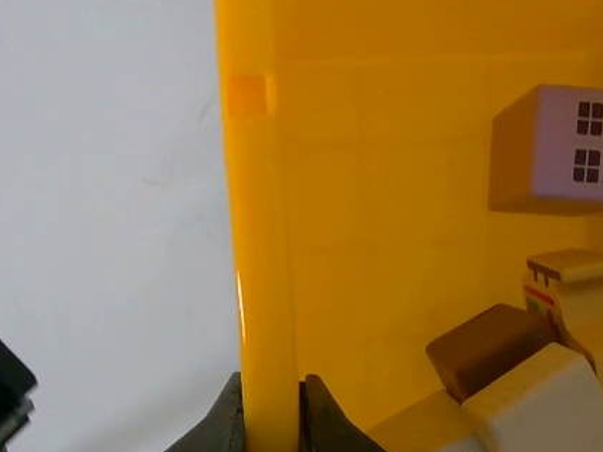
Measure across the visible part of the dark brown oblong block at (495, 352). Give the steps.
Real size: about 2.4 cm
Edges: (472, 318), (508, 371)
Size in the image = sqrt((508 - 472)^2 + (371 - 318)^2) = 64 px
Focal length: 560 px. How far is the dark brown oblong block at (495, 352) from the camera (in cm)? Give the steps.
Depth = focal length * real size / size in the image = 560 * 2.4 / 64 = 21.0 cm
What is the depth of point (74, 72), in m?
0.63
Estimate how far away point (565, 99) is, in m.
0.18
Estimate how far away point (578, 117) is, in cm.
18.2
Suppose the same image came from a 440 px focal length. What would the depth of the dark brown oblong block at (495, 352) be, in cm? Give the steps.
Depth = focal length * real size / size in the image = 440 * 2.4 / 64 = 16.5 cm
